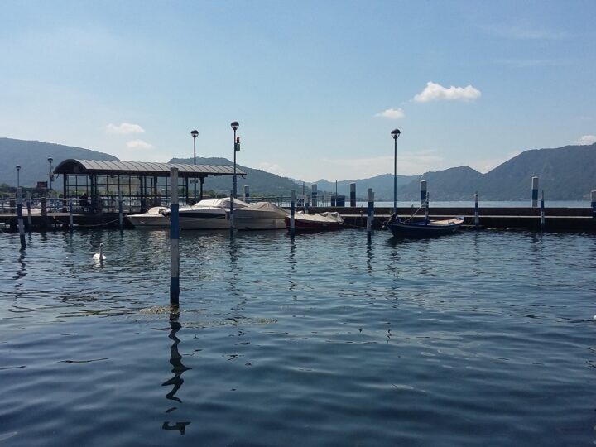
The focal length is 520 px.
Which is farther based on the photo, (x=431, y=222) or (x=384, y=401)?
(x=431, y=222)

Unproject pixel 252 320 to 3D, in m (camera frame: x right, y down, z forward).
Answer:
(-0.99, 2.10, 11.27)

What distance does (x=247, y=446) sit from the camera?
5.44 metres

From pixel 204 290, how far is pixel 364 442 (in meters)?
10.1

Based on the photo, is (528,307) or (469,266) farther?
(469,266)

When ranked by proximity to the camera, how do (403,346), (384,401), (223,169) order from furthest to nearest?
(223,169) > (403,346) > (384,401)

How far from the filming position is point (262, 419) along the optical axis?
241 inches

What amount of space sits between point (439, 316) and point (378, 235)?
25.8 metres

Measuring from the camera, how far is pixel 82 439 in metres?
5.64

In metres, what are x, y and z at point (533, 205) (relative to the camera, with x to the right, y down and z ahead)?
(22.36, -1.69, 49.66)

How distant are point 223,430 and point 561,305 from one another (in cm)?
1030

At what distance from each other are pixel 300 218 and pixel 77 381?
109 ft

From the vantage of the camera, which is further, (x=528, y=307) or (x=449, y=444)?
(x=528, y=307)

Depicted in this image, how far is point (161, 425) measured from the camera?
601 cm

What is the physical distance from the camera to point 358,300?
13547mm

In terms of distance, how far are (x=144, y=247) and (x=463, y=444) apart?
79.5 feet

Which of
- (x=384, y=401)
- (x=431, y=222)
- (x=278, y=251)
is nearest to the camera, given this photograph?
(x=384, y=401)

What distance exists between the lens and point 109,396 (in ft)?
22.6

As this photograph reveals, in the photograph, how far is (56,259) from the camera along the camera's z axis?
22781 mm

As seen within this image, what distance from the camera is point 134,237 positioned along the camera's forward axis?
33938 mm

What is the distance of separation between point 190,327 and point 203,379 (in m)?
3.17

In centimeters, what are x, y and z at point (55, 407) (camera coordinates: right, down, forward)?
(-303, 229, 651)

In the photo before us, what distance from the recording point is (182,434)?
5.75 m
